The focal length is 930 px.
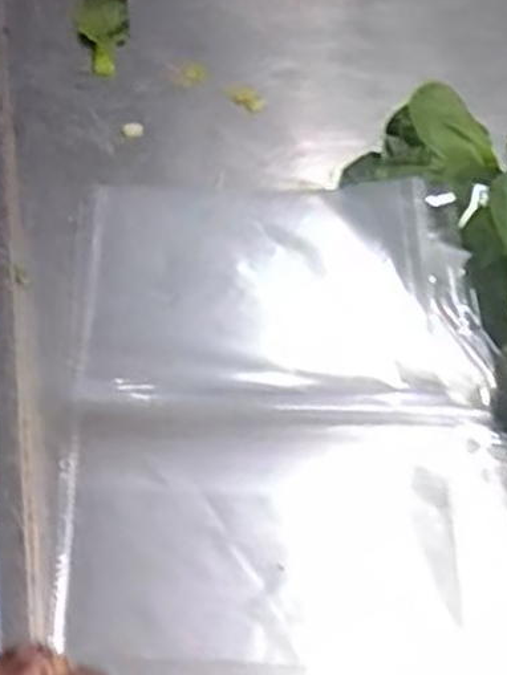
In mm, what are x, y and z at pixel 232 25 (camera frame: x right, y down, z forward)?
(-18, -272, 793)

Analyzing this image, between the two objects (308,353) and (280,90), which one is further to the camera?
(280,90)

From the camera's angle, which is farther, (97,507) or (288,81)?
(288,81)

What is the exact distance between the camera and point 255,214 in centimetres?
69.1

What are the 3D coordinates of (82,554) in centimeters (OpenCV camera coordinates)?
(-10.2, 12.8, 55.3)

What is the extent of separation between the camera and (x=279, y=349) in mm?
627

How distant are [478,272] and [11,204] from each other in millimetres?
338

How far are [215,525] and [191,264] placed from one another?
196mm

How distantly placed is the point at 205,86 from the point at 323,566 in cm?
40.3

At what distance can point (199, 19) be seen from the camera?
791 millimetres

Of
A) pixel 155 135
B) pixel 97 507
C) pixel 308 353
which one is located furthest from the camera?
pixel 155 135

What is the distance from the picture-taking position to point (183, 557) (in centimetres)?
55.6

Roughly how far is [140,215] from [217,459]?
0.206 meters

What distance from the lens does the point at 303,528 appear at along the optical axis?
22.22 inches

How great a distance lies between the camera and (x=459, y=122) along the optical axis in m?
0.690

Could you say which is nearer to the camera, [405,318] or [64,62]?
[405,318]

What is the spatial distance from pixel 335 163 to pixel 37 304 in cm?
25.7

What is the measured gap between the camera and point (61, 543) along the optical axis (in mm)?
552

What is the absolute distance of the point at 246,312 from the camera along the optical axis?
648 mm

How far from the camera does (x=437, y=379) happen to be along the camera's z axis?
62.2 centimetres

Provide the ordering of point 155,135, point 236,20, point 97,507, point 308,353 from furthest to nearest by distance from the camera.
point 236,20 > point 155,135 > point 308,353 > point 97,507

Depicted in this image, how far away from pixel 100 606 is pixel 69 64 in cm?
45.4

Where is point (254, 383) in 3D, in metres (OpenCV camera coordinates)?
(0.000, 0.030, 0.609)
